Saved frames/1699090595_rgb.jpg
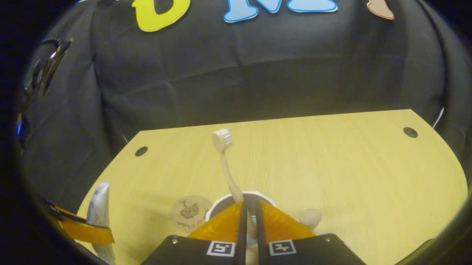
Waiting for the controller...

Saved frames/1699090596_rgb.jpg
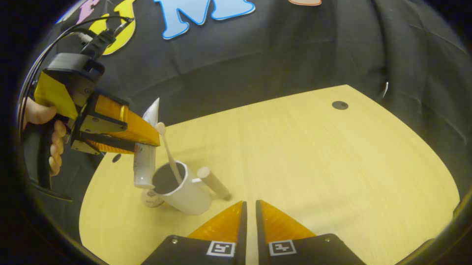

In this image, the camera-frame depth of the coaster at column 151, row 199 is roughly 31.2 cm.
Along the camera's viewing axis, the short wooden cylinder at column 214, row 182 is 23.5 cm out.
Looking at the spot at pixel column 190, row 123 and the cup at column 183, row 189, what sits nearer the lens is the cup at column 183, row 189.
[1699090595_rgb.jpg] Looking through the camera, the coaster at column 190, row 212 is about 24.7 cm away.
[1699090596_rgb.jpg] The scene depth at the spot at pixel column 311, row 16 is 37.3 cm.
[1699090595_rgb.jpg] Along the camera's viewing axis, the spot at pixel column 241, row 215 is 11.4 cm out.
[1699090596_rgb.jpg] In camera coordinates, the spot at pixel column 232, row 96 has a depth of 61.0 cm.
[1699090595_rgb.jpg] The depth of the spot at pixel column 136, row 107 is 69.3 cm.
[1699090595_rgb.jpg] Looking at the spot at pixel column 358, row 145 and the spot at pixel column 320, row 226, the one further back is the spot at pixel column 358, row 145.
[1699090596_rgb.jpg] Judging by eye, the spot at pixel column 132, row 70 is 53.1 cm from the camera.
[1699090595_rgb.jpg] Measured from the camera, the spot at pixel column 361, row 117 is 37.6 cm away.
